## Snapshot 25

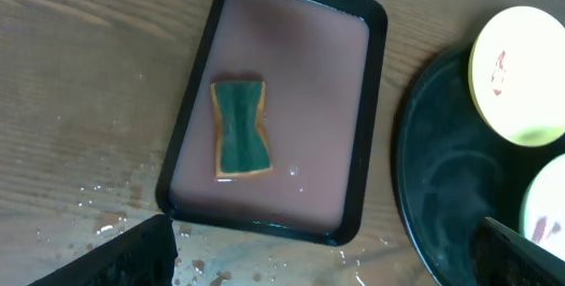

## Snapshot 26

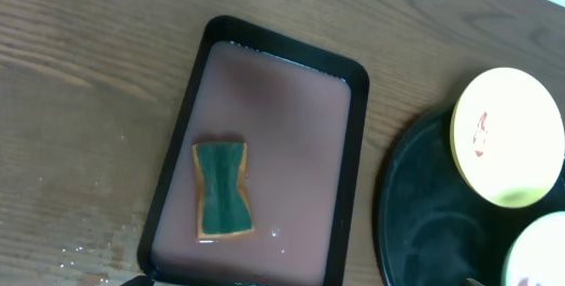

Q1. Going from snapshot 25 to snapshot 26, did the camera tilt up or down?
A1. Up.

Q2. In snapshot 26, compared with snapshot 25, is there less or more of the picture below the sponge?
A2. Less.

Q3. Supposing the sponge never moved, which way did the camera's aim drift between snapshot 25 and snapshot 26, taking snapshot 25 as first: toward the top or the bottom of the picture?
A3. The top.

